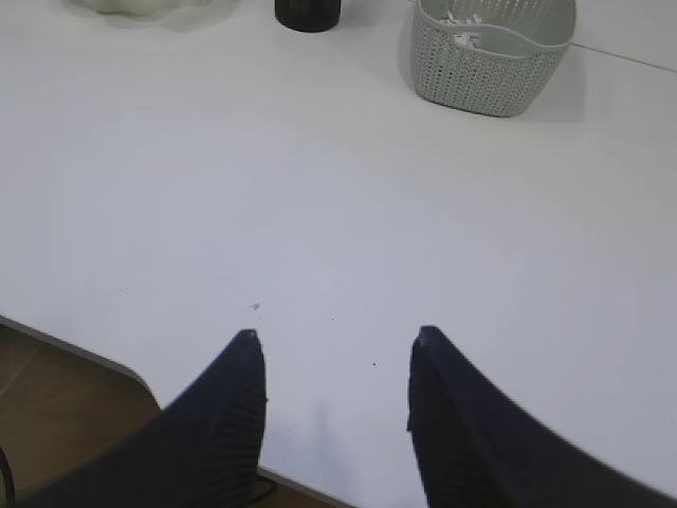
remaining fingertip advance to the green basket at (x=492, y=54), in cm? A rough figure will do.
40
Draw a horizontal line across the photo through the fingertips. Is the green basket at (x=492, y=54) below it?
no
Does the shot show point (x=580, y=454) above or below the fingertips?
below
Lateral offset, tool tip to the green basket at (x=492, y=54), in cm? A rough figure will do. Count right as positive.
+15
